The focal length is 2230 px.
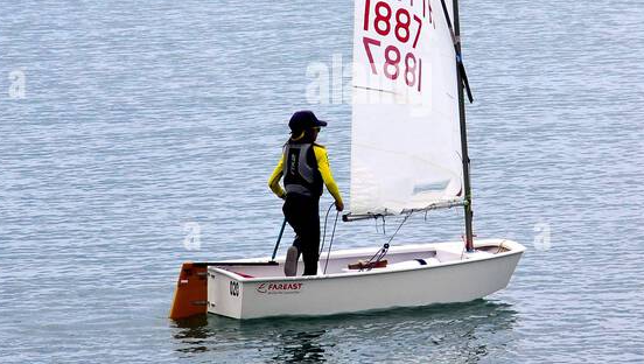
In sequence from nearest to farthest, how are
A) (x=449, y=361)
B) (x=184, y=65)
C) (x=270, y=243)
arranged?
(x=449, y=361) → (x=270, y=243) → (x=184, y=65)

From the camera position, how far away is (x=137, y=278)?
41.7 metres

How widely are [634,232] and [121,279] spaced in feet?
34.6

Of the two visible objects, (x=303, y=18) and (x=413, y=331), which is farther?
(x=303, y=18)

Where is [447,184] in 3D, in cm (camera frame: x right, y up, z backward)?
(228, -5, -4047)

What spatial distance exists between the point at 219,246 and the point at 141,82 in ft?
62.0

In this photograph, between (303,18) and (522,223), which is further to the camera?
(303,18)

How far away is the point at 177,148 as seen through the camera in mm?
54455

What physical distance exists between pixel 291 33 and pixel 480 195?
2046 centimetres

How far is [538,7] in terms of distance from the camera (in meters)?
71.1

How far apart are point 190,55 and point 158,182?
15.3 m

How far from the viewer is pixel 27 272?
42322 millimetres

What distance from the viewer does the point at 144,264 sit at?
4284cm

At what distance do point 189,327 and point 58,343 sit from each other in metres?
2.18

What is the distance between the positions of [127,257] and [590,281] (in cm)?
906

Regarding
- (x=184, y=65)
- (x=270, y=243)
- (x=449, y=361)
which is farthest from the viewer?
(x=184, y=65)

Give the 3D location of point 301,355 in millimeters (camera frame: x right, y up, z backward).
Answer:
(-325, -2767, -35698)

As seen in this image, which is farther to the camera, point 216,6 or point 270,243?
point 216,6

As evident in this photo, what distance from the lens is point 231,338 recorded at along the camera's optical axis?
36.5 metres

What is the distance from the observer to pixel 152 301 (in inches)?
1565

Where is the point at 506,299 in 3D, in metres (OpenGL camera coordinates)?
(3.29, -2.09, -39.70)

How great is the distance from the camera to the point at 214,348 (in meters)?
36.2

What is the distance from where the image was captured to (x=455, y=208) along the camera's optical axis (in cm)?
4700
